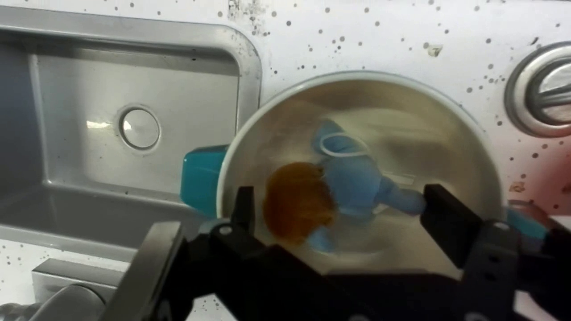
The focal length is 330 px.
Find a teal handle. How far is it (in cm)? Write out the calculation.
Position in the image: (203, 159)
Edge pixels: (196, 209), (206, 147)
Span in the image = sqrt((206 - 196)^2 + (209 - 147)^2) = 63 px
Actual span ≈ 3.1 cm
Depth = focal length * actual span / span in the image = 330 * 3.1 / 63 = 16.2 cm
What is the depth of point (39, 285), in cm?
26.8
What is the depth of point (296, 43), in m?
0.20
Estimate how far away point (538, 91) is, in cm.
18.2
